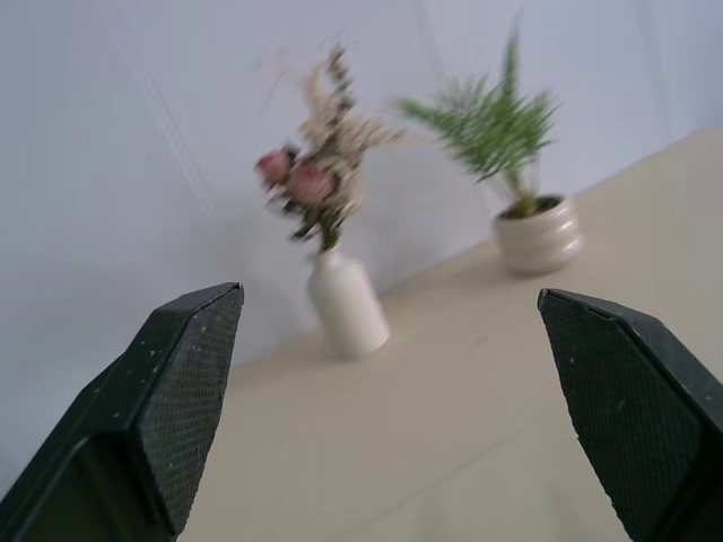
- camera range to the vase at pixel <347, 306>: 23.0 inches
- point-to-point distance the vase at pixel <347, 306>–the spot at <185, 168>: 12.9 inches
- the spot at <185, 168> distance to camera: 26.1 inches
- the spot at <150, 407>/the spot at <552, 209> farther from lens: The spot at <552, 209>
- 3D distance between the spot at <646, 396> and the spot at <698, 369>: 0.3 inches
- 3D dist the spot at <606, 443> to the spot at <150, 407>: 3.0 inches
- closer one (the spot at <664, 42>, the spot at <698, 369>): The spot at <698, 369>
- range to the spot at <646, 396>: 2.7 inches
